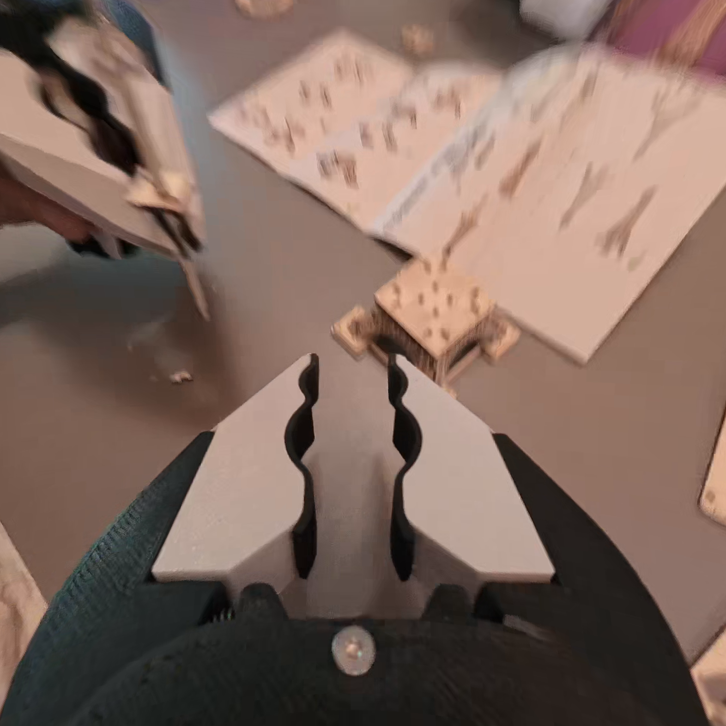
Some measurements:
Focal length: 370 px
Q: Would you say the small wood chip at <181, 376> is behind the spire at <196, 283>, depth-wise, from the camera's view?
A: yes
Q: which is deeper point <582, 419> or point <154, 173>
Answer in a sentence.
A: Point <582, 419> is the more distant one.
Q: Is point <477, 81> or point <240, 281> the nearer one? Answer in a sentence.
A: Point <240, 281> is closer.
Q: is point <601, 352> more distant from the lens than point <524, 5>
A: no
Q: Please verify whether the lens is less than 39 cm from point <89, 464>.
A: yes
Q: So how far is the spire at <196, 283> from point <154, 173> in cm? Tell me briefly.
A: About 4.3 cm, straight-line.
